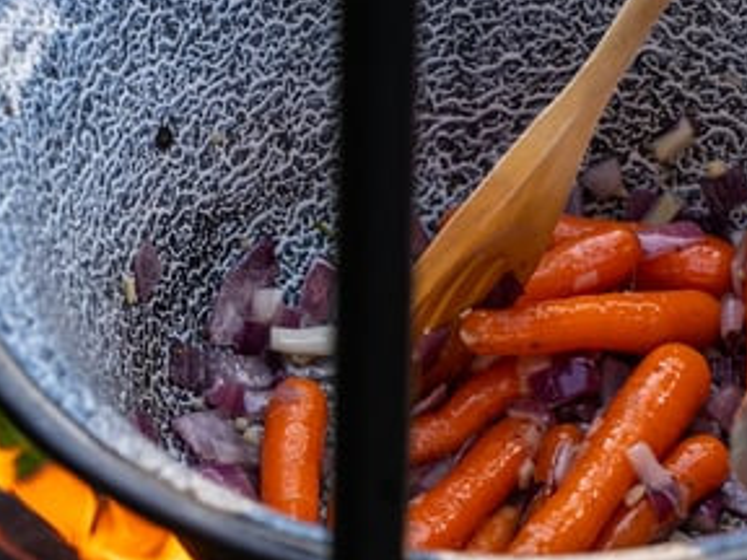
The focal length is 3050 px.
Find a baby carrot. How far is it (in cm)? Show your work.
Location: (595, 322)
Endpoints: (460, 333), (717, 315)
Span in the image = sqrt((717 - 460)**2 + (333 - 315)**2) = 258 px
Actual span ~ 7.6 cm
Depth = focal length * actual span / span in the image = 3050 * 7.6 / 258 = 89.8 cm
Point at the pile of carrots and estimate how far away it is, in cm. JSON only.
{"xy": [540, 449], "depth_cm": 90.4}
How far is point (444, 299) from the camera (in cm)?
88.3
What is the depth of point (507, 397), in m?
0.912
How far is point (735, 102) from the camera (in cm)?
94.1
